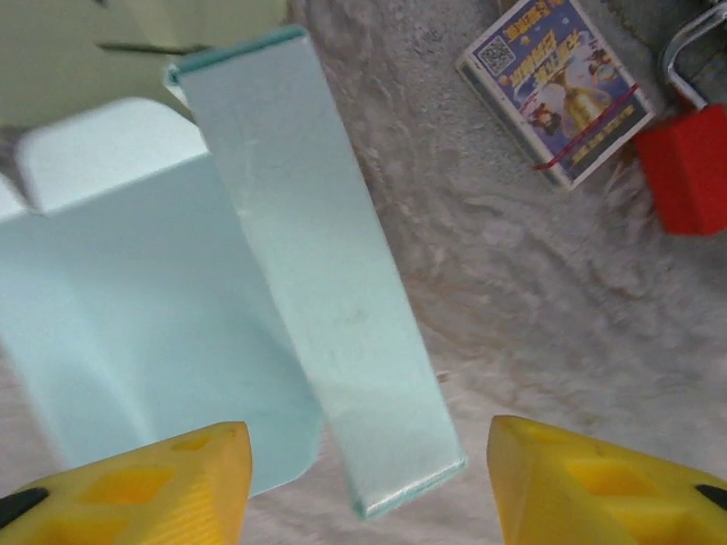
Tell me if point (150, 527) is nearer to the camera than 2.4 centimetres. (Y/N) N
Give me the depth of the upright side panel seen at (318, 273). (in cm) That's 13.2 centimetres.
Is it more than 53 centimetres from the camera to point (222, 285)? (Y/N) N
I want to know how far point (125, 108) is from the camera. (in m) About 0.213 metres.
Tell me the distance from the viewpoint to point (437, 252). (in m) Somewhere near 0.242 metres.
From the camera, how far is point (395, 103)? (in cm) Looks like 22.8 centimetres.
